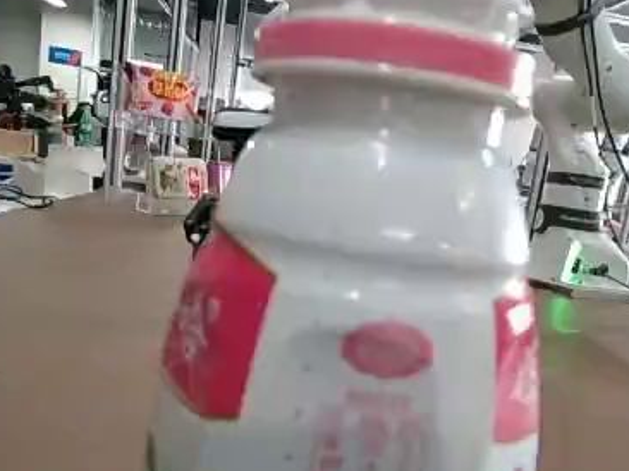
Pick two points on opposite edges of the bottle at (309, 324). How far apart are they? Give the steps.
Physical size ≈ 5.3 cm
Endpoints: (174, 314), (537, 343)
Size in pixels = √((537 - 174)² + (343 - 314)²) = 364 px
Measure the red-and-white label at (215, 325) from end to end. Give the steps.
Physical size ≈ 2.3 cm
Endpoints: (193, 411), (237, 243)
Size in pixels = √((237 - 193)² + (411 - 243)²) = 174 px
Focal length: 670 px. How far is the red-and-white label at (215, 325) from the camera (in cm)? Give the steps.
Distance from the camera = focal length × physical size / size in pixels = 670 × 2.3 / 174 = 8.9 cm
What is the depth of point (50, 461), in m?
0.336
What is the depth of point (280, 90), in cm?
9.4
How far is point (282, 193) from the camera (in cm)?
8.8
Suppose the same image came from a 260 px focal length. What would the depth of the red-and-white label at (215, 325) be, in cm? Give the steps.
Distance from the camera = focal length × physical size / size in pixels = 260 × 2.3 / 174 = 3.4 cm
